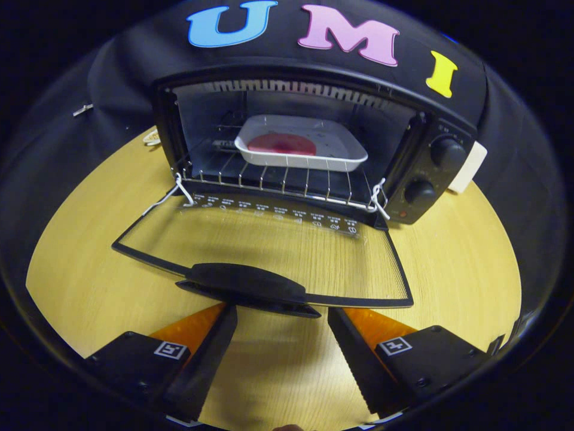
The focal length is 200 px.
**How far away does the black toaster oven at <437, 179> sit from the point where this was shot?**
16cm

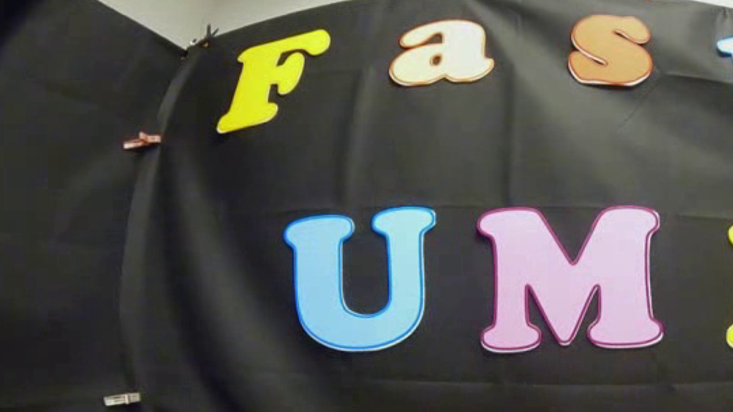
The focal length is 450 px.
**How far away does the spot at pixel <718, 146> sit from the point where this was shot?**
75cm

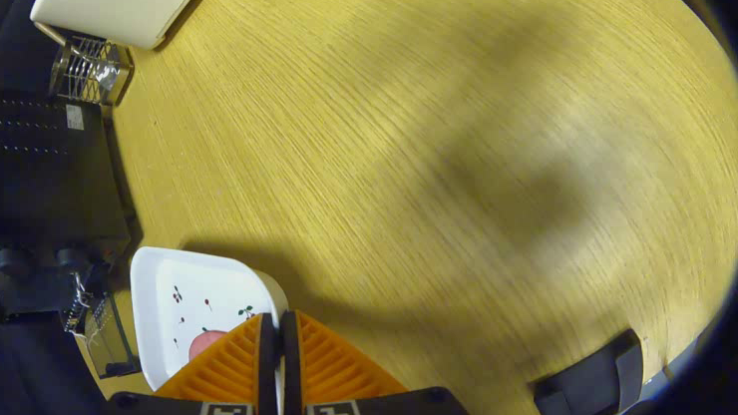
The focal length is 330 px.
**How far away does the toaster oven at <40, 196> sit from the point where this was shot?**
18cm

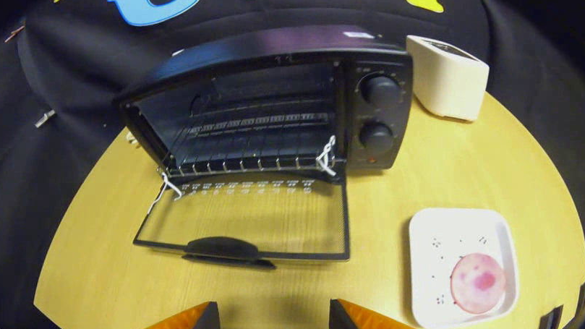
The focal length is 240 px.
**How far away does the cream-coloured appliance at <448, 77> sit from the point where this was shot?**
33cm

